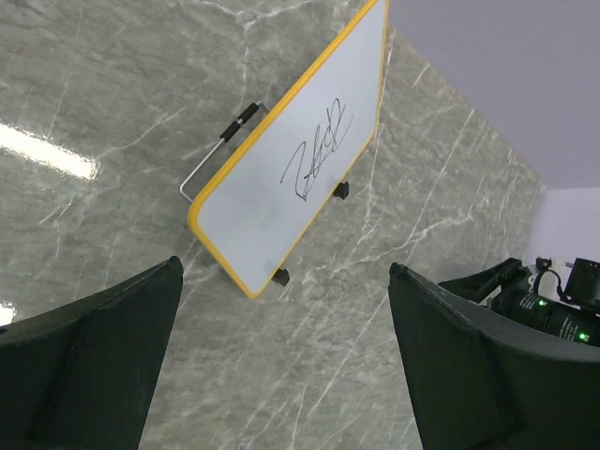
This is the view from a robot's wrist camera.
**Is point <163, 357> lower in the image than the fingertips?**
yes

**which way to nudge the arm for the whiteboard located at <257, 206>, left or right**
left

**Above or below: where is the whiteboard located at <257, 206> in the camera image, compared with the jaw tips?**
above

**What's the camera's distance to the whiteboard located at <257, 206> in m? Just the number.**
0.336

